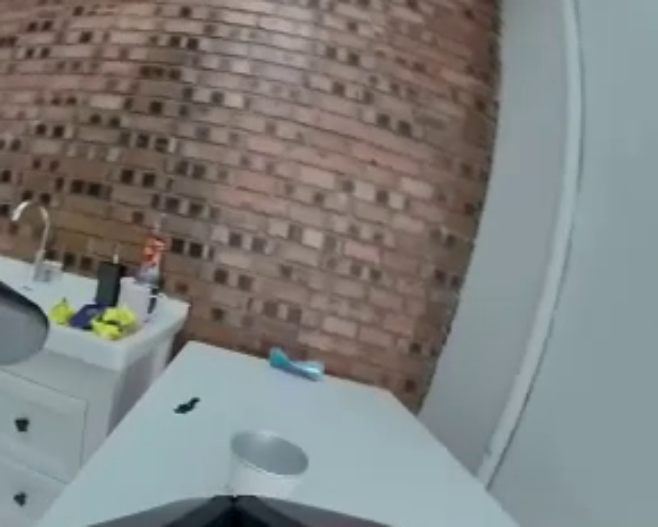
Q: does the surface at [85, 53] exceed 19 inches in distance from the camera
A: Yes.
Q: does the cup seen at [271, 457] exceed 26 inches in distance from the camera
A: No.
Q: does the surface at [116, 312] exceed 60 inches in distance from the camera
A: No.
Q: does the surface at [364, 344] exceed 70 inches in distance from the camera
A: No.
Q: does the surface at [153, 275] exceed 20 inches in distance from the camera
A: Yes.
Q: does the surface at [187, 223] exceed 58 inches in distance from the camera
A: No.
